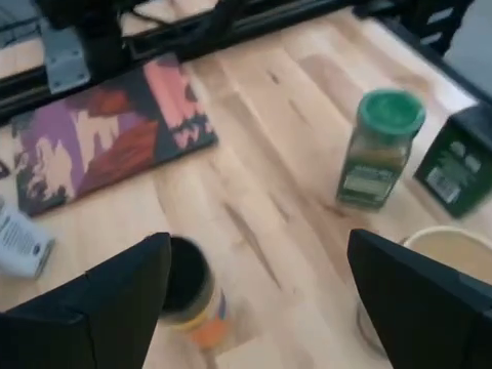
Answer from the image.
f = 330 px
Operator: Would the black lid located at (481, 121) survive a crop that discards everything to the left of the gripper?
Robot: Yes
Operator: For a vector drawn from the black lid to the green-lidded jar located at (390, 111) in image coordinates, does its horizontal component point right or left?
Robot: Left
